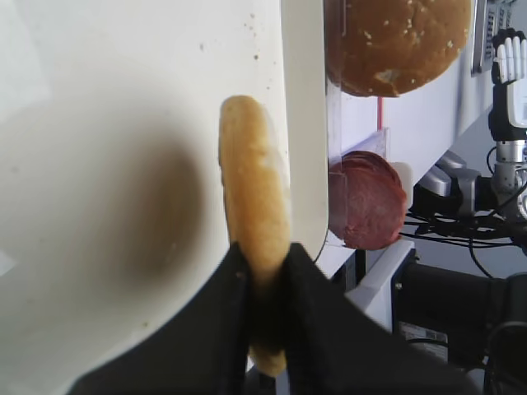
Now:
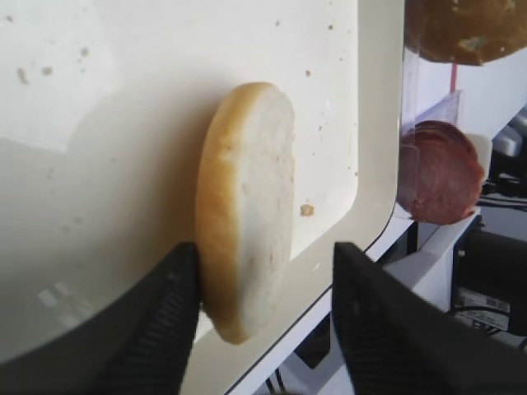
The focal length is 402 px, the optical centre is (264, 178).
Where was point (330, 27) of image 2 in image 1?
[256, 57]
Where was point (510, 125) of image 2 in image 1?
[438, 166]
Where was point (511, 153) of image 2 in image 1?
[442, 193]
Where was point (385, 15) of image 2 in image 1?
[307, 48]
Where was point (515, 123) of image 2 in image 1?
[443, 166]
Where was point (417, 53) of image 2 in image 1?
[339, 86]
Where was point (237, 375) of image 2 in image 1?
out of view
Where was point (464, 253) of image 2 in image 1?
[400, 285]
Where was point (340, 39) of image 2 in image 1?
[265, 69]
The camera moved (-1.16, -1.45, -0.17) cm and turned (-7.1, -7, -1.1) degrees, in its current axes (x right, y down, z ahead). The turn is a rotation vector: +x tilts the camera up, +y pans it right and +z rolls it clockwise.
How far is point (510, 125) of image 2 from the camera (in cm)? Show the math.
In image 1: (438, 166)
Lens distortion: small
With the camera's turn undone = (438, 166) rotated by (7.1, 7, 1.1) degrees = (503, 117)
Parallax in y = 117 − 125 = -8 px, too small to triangulate
Depth ≈ 93.5 cm
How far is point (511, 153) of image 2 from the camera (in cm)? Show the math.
In image 1: (442, 193)
Lens distortion: small
With the camera's turn undone = (442, 193) rotated by (7.1, 7, 1.1) degrees = (505, 147)
Parallax in x = 505 − 511 = -6 px, too small to triangulate
Depth ≈ 89.1 cm
